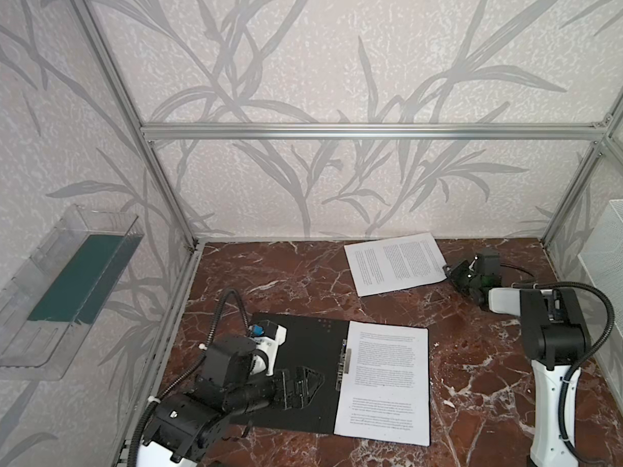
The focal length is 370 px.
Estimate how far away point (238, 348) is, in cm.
54.2
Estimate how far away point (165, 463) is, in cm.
45.8
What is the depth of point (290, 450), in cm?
82.8
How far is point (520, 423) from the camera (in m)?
0.87
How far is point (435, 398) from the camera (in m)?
0.90
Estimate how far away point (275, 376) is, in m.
0.63
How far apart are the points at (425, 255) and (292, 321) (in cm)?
47.0
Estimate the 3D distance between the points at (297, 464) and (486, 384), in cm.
48.9
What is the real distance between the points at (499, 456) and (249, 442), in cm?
55.6
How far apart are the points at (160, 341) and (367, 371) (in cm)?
59.3
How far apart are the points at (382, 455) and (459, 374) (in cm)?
28.0
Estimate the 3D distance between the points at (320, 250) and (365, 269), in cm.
17.0
